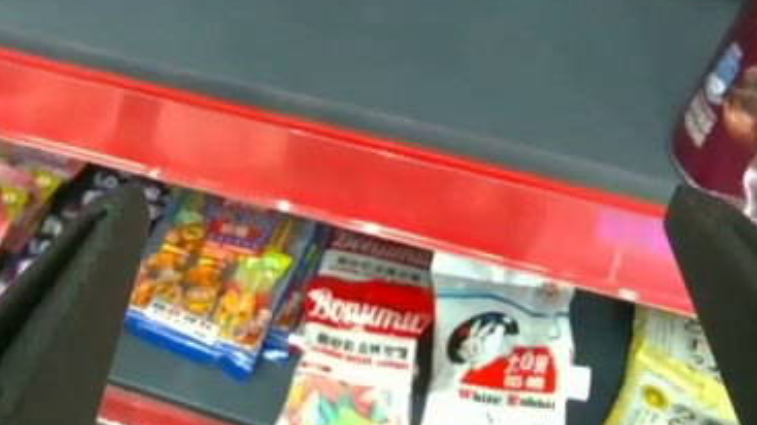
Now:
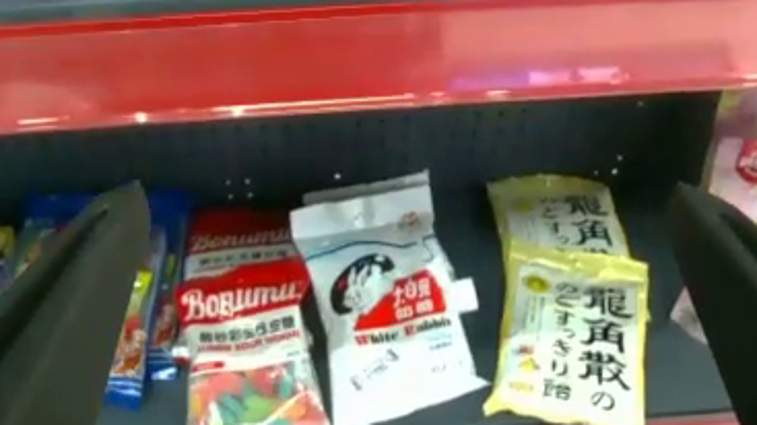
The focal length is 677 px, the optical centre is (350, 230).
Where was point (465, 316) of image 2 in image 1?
[571, 403]
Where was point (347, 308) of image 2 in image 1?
[460, 358]
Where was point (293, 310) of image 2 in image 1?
[410, 343]
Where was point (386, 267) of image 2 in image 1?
[510, 330]
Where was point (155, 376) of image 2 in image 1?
[268, 355]
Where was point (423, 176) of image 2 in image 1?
hidden
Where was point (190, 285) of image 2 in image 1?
[322, 282]
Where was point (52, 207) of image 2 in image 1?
hidden
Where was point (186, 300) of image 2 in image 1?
[315, 296]
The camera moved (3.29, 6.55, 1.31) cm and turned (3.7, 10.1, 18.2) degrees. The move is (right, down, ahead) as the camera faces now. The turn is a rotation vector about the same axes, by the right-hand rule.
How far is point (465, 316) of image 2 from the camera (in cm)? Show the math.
Match in image 1: (571, 403)
Lens distortion: small
Without the rotation = (571, 403) rotated by (-3.7, -10.1, -18.2) degrees = (497, 383)
Shift in y = 383 − 316 = 67 px
Pixels from centre = 383 − 230 = 153 px
Depth = (focal length × move down − pixels from centre × move ahead) / shift = (677 × 6.55 − 153 × 1.31) / 67 = (4434.35 − 200.43) / 67 = 4233.92 / 67 = 63.2 cm
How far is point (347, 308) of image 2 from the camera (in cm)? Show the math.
Match in image 1: (460, 358)
Lens distortion: small
Without the rotation = (460, 358) rotated by (-3.7, -10.1, -18.2) degrees = (383, 378)
Shift in y = 378 − 308 = 70 px
Pixels from centre = 378 − 230 = 148 px
Depth = (focal length × move down − pixels from centre × move ahead) / shift = (677 × 6.55 − 148 × 1.31) / 70 = (4434.35 − 193.88) / 70 = 4240.47 / 70 = 60.6 cm
